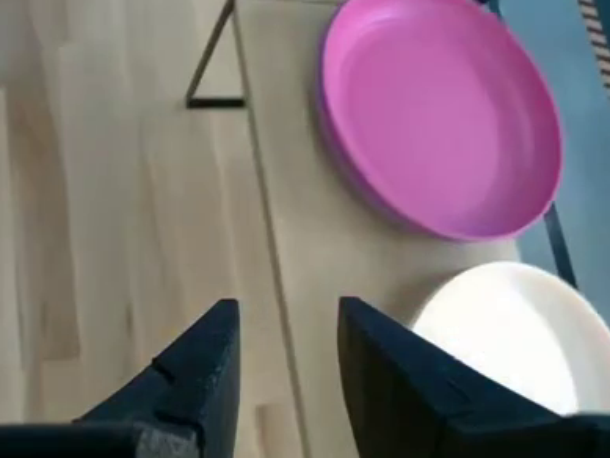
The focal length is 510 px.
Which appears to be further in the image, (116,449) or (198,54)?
(198,54)

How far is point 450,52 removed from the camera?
15.79 inches

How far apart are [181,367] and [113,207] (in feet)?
1.25

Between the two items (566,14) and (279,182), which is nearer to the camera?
(279,182)

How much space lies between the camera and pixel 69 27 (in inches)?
17.33

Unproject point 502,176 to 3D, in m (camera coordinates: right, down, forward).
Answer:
(0.140, -0.038, 0.385)

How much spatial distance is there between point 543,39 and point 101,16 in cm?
216.4

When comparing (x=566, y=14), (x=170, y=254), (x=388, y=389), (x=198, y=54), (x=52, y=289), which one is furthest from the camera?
(x=566, y=14)

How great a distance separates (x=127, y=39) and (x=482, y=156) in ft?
1.08

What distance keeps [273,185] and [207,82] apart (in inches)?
8.44

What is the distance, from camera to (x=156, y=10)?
19.03 inches

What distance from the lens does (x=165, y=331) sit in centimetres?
41.7

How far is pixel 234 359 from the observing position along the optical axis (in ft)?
0.27

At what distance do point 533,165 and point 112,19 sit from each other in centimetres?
38.5

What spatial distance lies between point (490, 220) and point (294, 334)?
158 millimetres

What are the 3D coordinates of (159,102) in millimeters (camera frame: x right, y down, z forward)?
(-137, -118, 462)

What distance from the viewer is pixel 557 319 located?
36.2 cm

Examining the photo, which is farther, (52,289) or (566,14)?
(566,14)

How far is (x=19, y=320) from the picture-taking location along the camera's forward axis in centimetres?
36.8

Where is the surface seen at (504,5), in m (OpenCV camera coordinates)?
(0.787, -0.896, 2.142)

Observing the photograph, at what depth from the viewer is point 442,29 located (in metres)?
0.40

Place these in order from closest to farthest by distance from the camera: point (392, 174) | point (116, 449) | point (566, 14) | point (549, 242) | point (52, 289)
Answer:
point (116, 449) < point (392, 174) < point (52, 289) < point (549, 242) < point (566, 14)

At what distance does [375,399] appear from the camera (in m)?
0.08
